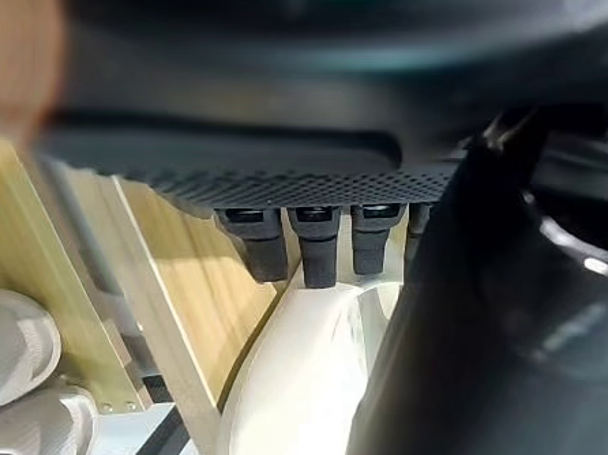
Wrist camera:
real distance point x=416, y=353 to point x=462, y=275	1.7 centimetres.
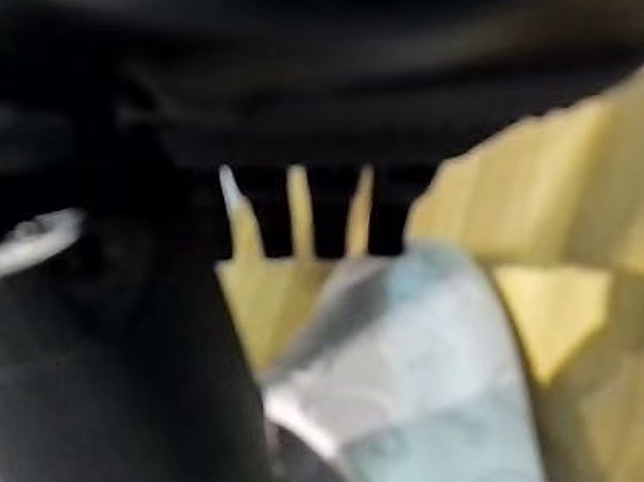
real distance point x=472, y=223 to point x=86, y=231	19.8 centimetres.
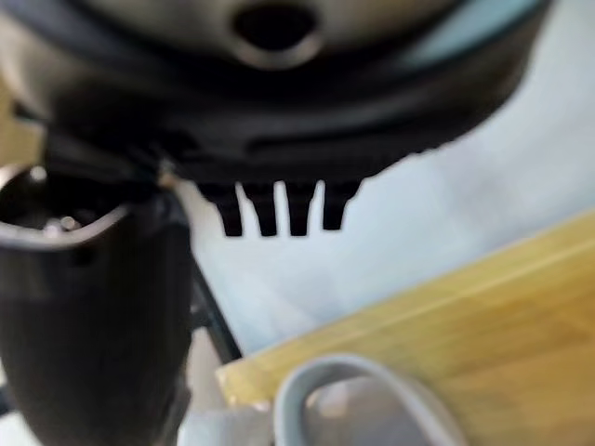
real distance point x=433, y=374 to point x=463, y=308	6.7 centimetres.
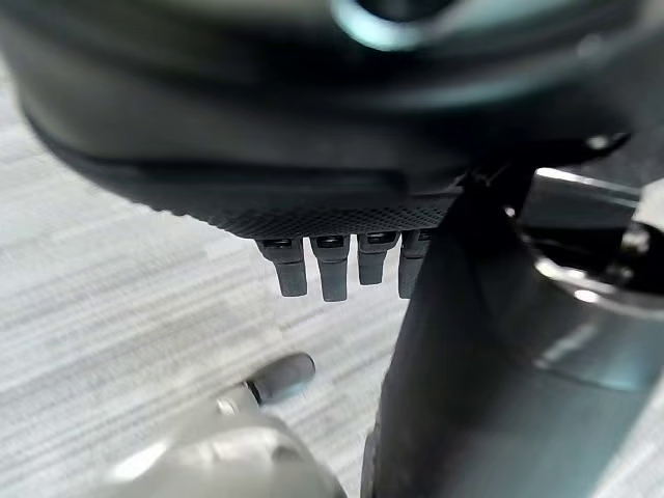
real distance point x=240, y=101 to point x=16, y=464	71.6 centimetres.
